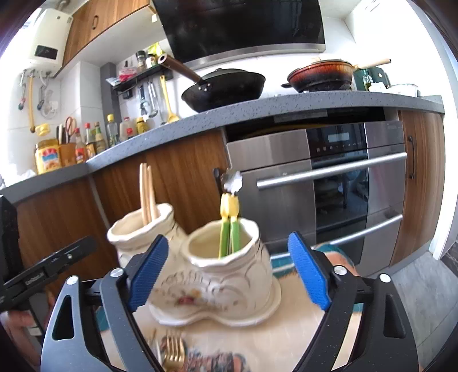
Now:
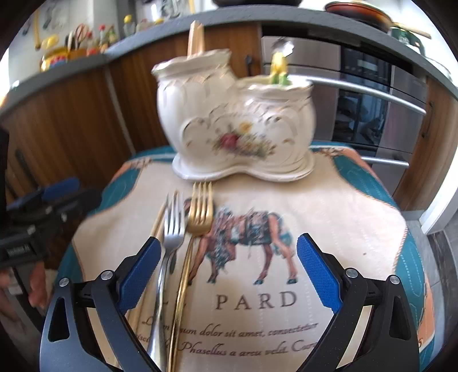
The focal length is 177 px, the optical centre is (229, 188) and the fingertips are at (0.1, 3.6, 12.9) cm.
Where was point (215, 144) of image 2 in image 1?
[175, 303]
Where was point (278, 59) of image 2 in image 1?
[225, 203]
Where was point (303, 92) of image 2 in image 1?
[245, 258]
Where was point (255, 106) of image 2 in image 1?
[200, 277]
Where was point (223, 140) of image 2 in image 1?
[181, 300]
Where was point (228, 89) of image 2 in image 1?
[176, 256]
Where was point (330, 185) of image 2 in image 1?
[299, 314]
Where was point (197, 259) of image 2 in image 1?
out of view
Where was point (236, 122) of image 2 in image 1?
[187, 288]
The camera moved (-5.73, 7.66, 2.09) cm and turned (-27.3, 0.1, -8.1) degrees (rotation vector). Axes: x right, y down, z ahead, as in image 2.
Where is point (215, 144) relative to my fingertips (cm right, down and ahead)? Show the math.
Same point in image 1: (175, 303)
Lens distortion: too large to triangulate
Depth by eye: about 17.7 cm
Right of the camera: about -1.5 cm
Down from the camera: about -4.6 cm
From the fingertips = (right, down, depth) - fingertips = (-1.5, -4.6, 17.7) - (0.1, 3.6, 12.9) = (-1.6, -8.2, 4.8) cm
Between the fingers? no
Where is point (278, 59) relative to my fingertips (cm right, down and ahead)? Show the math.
Same point in image 1: (225, 203)
Lens distortion: too large to triangulate
Depth by eye: about 16.3 cm
Right of the camera: about 5.8 cm
Down from the camera: about -15.4 cm
From the fingertips = (right, down, depth) - fingertips = (5.8, -15.4, 16.3) - (0.1, 3.6, 12.9) = (5.7, -19.0, 3.4) cm
Between the fingers? no
